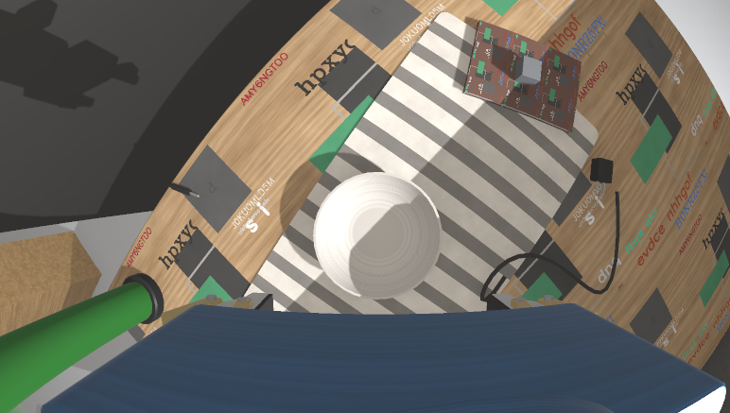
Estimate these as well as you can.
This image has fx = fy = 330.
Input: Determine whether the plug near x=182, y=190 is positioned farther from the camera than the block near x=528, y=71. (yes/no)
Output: Yes.
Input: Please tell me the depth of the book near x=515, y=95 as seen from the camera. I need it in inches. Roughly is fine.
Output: 16 inches.
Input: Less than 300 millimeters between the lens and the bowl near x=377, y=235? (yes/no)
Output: No.
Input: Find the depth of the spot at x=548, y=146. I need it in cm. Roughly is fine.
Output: 42 centimeters.
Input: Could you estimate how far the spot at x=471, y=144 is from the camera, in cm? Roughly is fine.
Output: 42 centimeters.
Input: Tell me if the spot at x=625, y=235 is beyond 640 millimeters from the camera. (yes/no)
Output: No.
